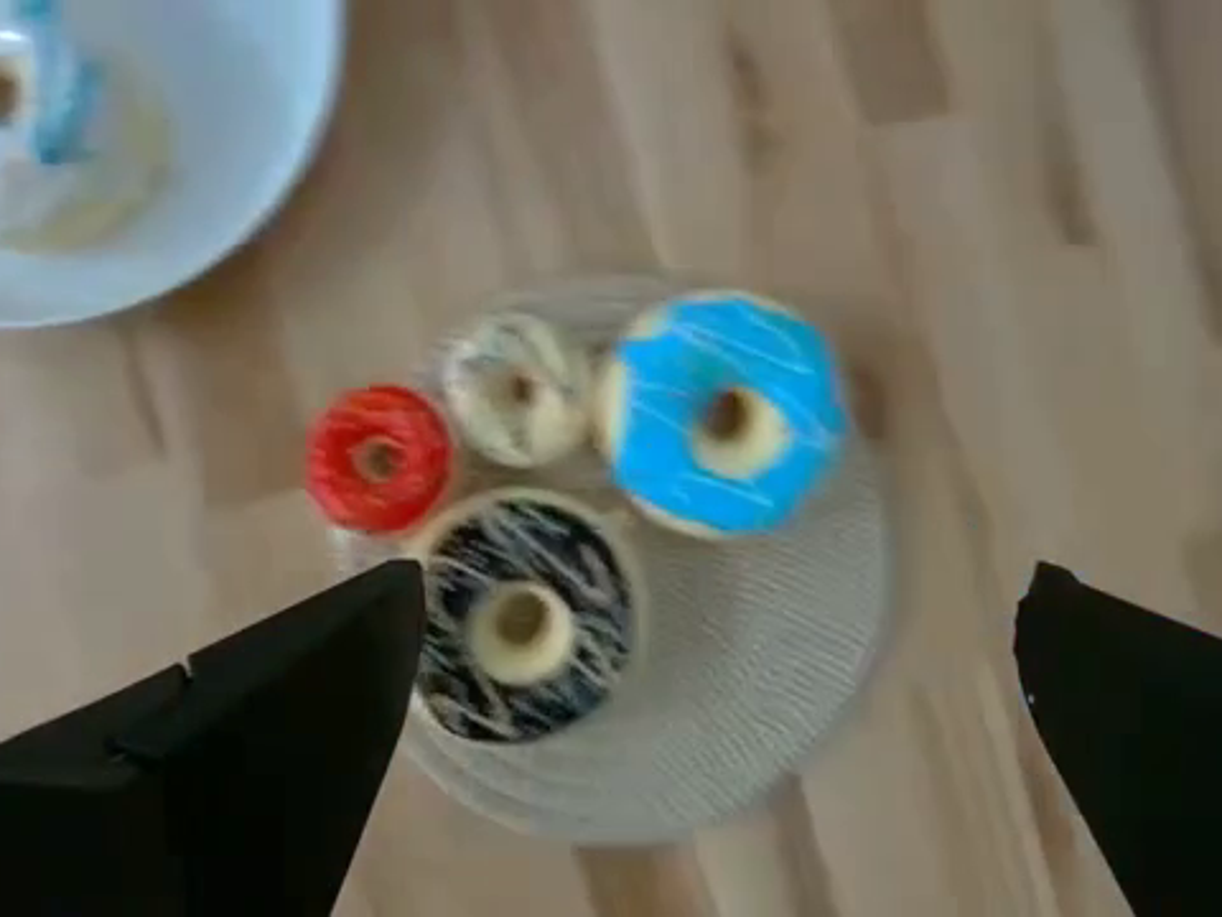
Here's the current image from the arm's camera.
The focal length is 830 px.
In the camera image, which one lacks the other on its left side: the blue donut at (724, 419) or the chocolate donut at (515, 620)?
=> the chocolate donut
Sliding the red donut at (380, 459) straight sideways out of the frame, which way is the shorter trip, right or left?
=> left
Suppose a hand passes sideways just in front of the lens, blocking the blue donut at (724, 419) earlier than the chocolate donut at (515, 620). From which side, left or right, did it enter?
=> right
